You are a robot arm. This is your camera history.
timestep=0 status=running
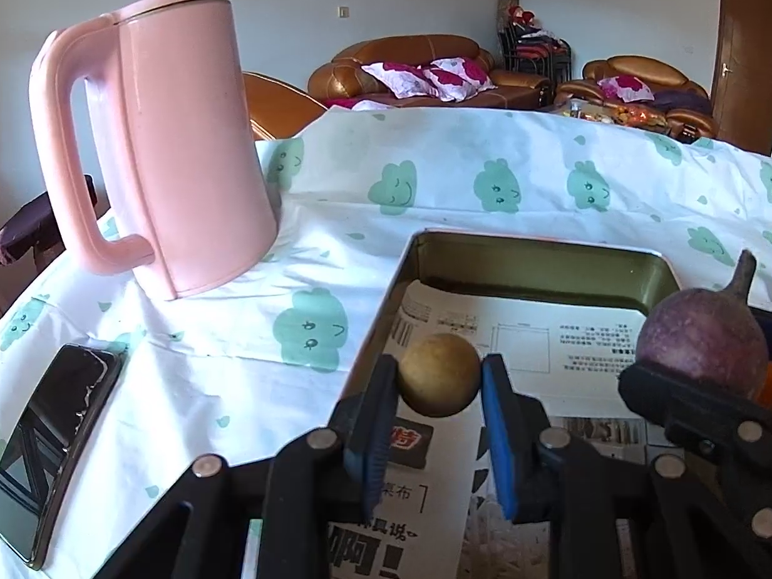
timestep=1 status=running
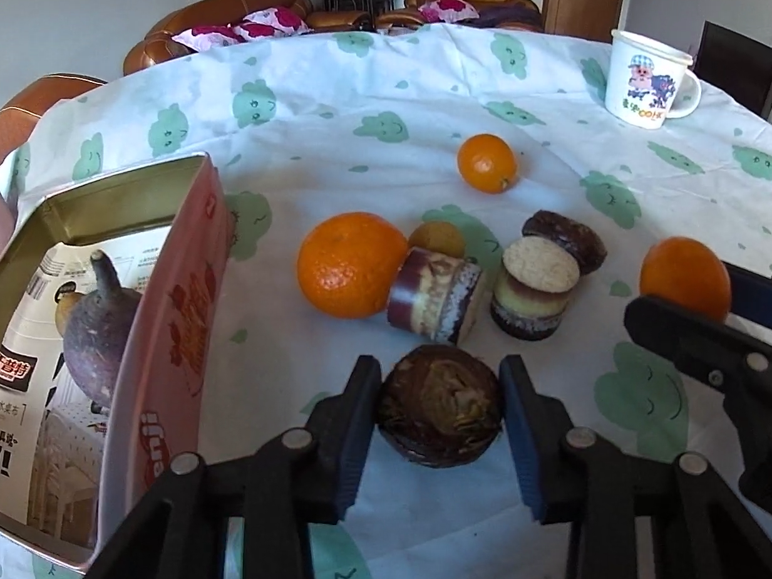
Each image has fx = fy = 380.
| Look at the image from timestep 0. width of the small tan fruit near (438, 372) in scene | 2.4 cm |
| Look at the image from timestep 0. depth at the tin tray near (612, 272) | 21.0 cm |
